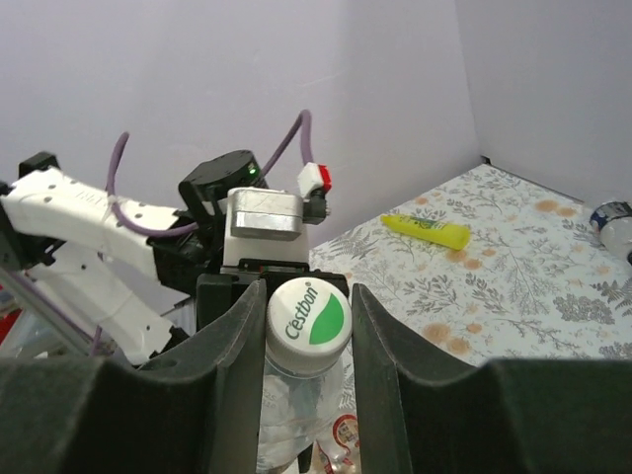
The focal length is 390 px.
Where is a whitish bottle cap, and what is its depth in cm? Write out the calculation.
Pixel: (308, 328)
Opposite edges: (309, 277), (309, 374)
Size in the image = 374 - 277 = 97 px
Real size ~ 3.4 cm
Depth = focal length * real size / size in the image = 390 * 3.4 / 97 = 13.7 cm
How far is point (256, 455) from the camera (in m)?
0.11
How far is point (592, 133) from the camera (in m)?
0.65
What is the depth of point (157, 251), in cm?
36.3
